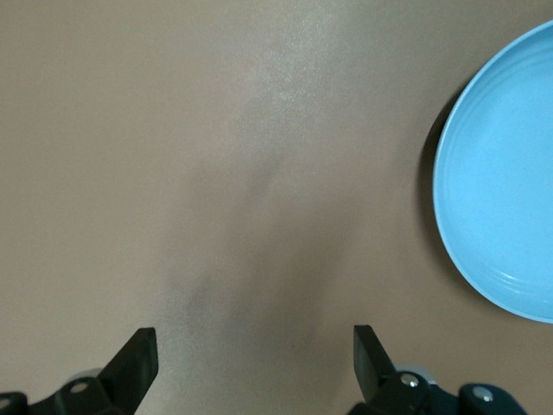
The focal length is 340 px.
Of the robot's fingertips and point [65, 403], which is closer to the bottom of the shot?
Point [65, 403] is nearer the bottom of the shot than the robot's fingertips.

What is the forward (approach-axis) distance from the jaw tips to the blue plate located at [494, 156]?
Around 2.9 in to go.

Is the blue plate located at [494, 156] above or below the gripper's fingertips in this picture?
The blue plate located at [494, 156] appears above the gripper's fingertips in the picture.

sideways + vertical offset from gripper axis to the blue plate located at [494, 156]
Move 6.3 in right and 3.5 in up.

